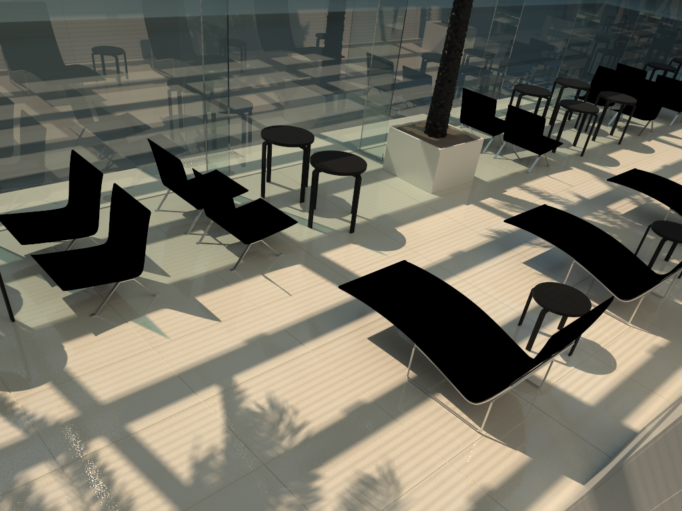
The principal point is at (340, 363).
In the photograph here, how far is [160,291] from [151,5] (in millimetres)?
3066

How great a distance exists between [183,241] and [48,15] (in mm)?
2417

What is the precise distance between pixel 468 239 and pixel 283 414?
399 centimetres

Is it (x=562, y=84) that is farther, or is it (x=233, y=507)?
(x=562, y=84)

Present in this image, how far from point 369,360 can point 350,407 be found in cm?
66

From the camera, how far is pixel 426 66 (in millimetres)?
9383

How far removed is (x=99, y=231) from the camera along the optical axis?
652cm

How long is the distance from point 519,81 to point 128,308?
950 centimetres

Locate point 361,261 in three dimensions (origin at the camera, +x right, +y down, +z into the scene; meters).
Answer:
(0.24, -1.18, 6.68)

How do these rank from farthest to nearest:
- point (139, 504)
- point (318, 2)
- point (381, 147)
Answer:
point (381, 147), point (318, 2), point (139, 504)

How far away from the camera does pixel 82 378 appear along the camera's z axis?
15.5 ft

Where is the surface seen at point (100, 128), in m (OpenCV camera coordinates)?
(-2.66, -2.60, 6.42)

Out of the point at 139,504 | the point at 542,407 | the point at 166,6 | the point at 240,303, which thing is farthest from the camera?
the point at 166,6

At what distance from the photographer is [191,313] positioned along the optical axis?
5.55 m

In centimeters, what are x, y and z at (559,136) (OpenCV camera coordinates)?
(384, -400, 1023)

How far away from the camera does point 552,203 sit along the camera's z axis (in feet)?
28.2

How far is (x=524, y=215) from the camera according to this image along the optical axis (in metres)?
7.10

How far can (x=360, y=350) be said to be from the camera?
17.7 ft

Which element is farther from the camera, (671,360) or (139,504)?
(671,360)

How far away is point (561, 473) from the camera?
4.51 m

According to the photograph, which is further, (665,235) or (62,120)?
(665,235)

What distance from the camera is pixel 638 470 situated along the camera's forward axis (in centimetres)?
315

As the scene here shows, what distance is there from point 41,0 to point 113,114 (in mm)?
1226
